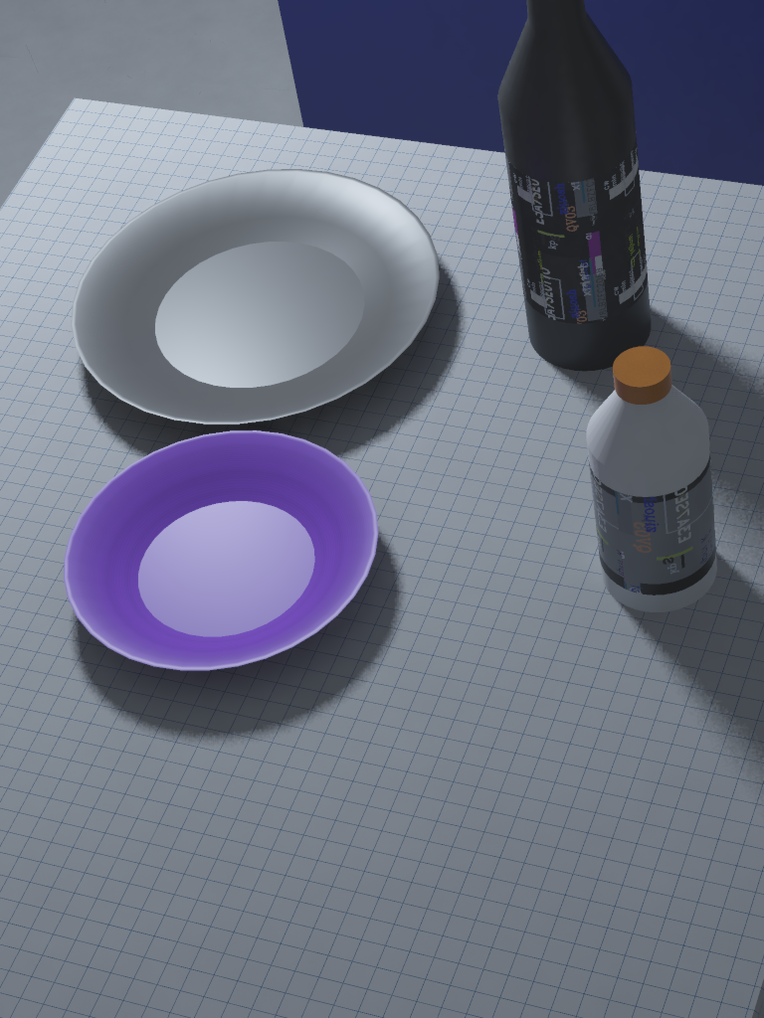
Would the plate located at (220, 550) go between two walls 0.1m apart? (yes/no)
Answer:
no
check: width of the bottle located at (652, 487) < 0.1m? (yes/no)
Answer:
yes
